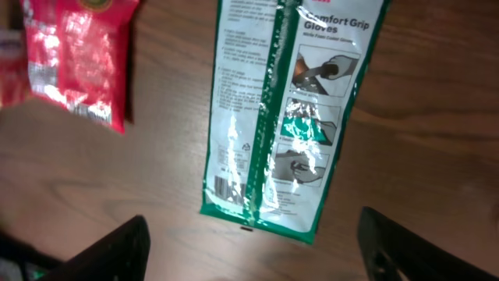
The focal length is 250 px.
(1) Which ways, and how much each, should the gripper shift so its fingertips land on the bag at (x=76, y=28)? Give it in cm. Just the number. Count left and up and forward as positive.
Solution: [+15.5, +6.8, +17.5]
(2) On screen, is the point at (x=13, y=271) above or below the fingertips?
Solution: below
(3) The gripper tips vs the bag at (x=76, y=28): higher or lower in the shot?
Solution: lower
